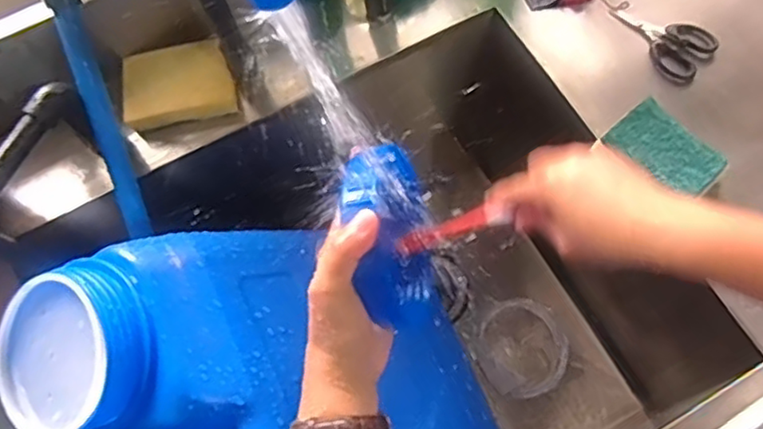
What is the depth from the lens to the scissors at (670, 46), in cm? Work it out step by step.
Edges: (609, 6), (692, 82)
Real size across the line of sight ≈ 11.4 cm
Size in pixels = √((692 - 609)² + (82 - 6)²) = 113 px
Focal length ≈ 640 px
Depth = focal length · real size / size in pixels = 640 · 11.4 / 113 = 64.6 cm
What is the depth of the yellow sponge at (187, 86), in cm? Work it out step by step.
Edges: (122, 102), (235, 81)
Real size across the line of sight ≈ 11.2 cm
Size in pixels = √((235 - 122)² + (102 - 81)²) = 115 px
Depth = focal length · real size / size in pixels = 640 · 11.2 / 115 = 62.3 cm
